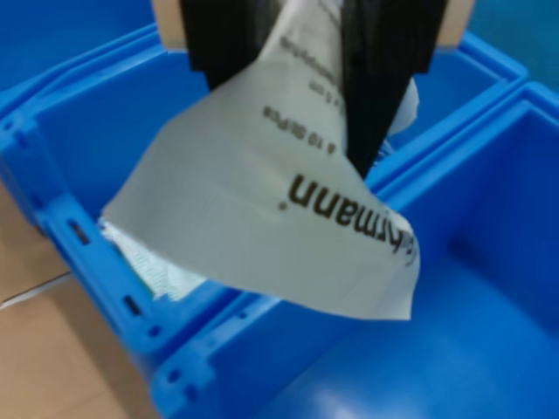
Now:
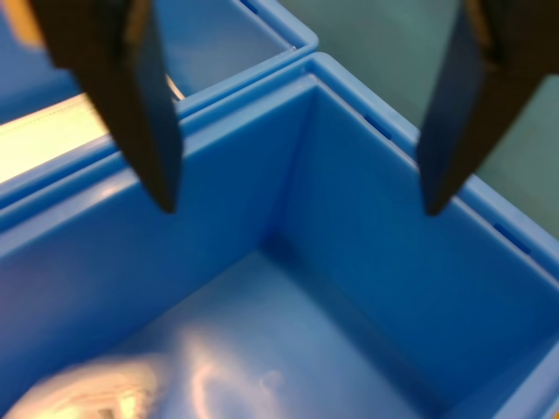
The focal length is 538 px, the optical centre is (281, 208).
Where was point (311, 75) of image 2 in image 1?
[525, 101]
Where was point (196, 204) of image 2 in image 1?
[432, 213]
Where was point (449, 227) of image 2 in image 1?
out of view
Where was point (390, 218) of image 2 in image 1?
out of view
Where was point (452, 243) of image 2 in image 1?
out of view
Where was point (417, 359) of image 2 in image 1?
out of view
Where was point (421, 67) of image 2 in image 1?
out of view
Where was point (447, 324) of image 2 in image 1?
out of view
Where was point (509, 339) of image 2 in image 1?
out of view
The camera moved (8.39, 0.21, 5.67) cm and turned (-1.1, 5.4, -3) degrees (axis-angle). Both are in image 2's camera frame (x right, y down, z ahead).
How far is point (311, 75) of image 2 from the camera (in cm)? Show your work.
Match in image 1: (525, 101)
Lens distortion: small
Corrected for the turn = (525, 101) rotated by (1.1, -5.4, 3) degrees = (472, 106)
Parallax in x = 472 - 311 = 161 px
Pixels from centre = 472 - 281 = 191 px
Depth = (focal length · move right - pixels from centre · move ahead) / parallax = (538 · 8.39 - 191 · 5.67) / 161 = (4513.82 - 1082.97) / 161 = 3430.85 / 161 = 21.3 cm
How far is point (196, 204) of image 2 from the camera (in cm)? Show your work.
Match in image 1: (432, 213)
Lens distortion: small
Corrected for the turn = (432, 213) rotated by (1.1, -5.4, 3) degrees = (378, 209)
Parallax in x = 378 - 196 = 182 px
Pixels from centre = 378 - 281 = 97 px
Depth = (focal length · move right - pixels from centre · move ahead) / parallax = (538 · 8.39 - 97 · 5.67) / 182 = (4513.82 - 549.99) / 182 = 3963.83 / 182 = 21.8 cm
